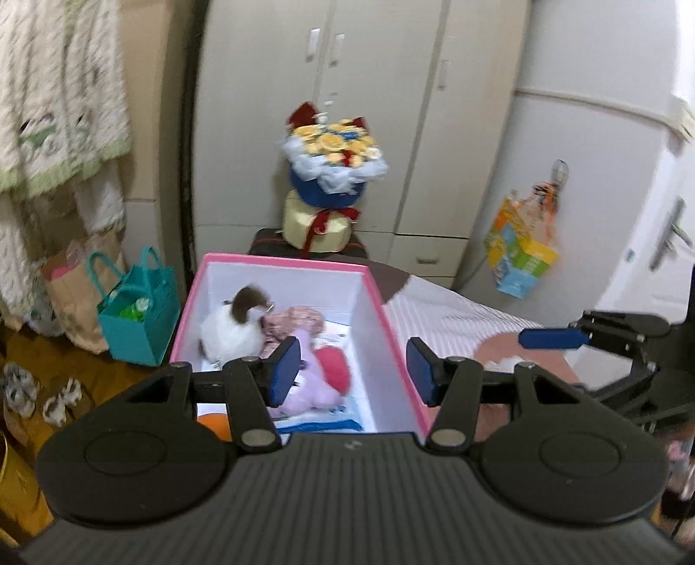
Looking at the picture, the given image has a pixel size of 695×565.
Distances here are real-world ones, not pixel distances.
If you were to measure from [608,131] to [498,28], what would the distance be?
53.8 centimetres

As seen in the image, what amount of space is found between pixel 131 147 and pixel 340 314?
96.8cm

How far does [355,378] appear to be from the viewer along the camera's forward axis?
1.269 ft

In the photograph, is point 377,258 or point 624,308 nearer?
point 624,308

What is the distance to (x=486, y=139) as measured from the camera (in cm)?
104.5

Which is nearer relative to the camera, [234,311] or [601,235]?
[234,311]

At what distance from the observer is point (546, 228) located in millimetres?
830

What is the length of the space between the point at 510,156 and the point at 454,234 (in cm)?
38.6

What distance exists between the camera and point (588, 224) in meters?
0.702

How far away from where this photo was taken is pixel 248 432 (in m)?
0.061

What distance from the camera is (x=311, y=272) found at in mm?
404

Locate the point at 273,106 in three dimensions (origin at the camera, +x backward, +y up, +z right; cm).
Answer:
(-84.0, 46.9, -22.5)

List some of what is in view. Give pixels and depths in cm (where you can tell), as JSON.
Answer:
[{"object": "pink box", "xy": [394, 347], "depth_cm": 31.2}, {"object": "purple plush", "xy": [312, 377], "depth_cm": 29.3}, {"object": "bouquet", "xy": [333, 161], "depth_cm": 70.8}, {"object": "cardigan", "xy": [57, 109]}]

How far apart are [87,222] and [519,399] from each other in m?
1.232

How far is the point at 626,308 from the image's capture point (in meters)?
0.675

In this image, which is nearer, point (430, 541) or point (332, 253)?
point (430, 541)

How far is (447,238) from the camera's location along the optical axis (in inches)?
49.14

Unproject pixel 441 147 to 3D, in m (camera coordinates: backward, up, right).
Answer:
(-1.029, 0.413, 0.309)
